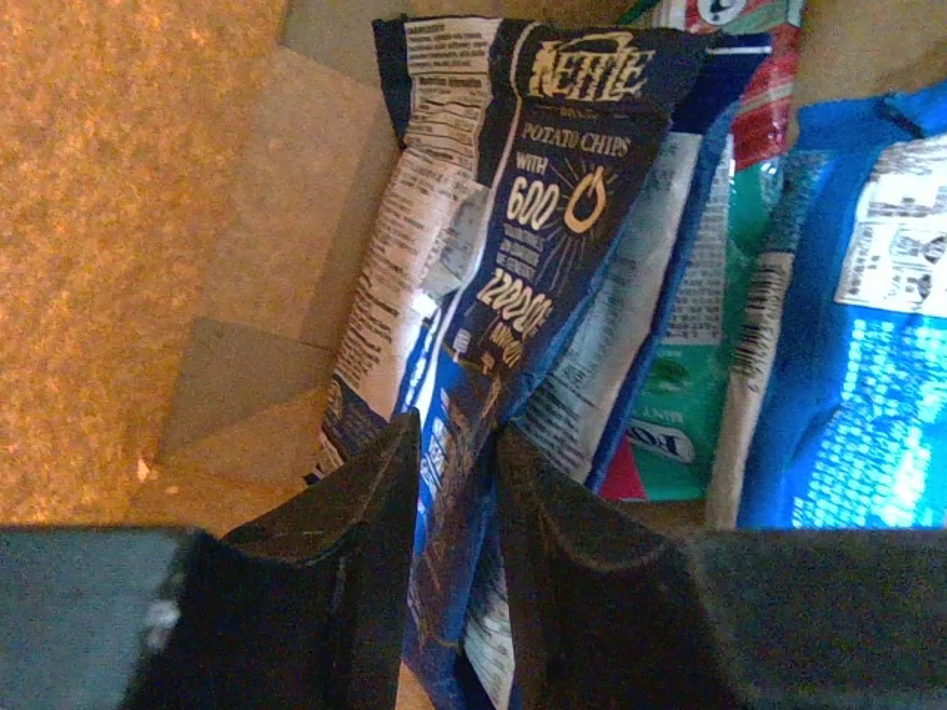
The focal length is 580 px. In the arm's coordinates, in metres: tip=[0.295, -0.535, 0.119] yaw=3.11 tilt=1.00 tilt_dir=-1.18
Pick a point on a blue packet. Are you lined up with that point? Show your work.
Blue packet: pixel (833, 435)
Where the gripper would land if it went straight down: (475, 429)
Gap right in the picture ≈ 0.082 m
Gap up in the picture ≈ 0.001 m
Picture right, in the arm's axes = (cos(yaw), sin(yaw)) = (cos(3.11), sin(3.11)) = (-1.000, 0.032)
Picture up, in the arm's axes = (-sin(yaw), cos(yaw)) = (-0.032, -1.000)
Move = gap right × picture right + gap up × picture up = 0.082 × (-1.000, 0.032) + 0.001 × (-0.032, -1.000) = (-0.082, 0.002) m
New position = tip + move = (0.295, -0.535) + (-0.082, 0.002) = (0.213, -0.533) m
Distance to move = √((-0.082)² + 0.002²) = 0.082 m
Lined up (within 0.02 m)? 0.082 ≥ 0.02, so no
